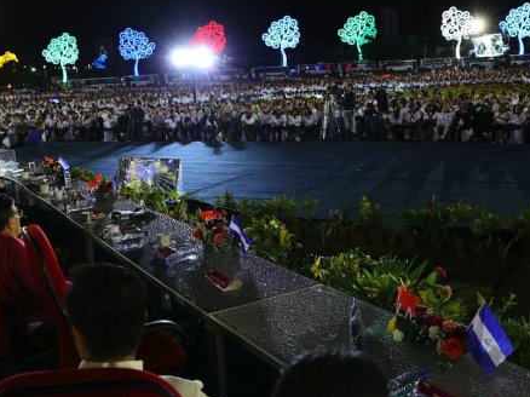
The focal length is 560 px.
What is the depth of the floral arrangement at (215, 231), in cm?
442.0
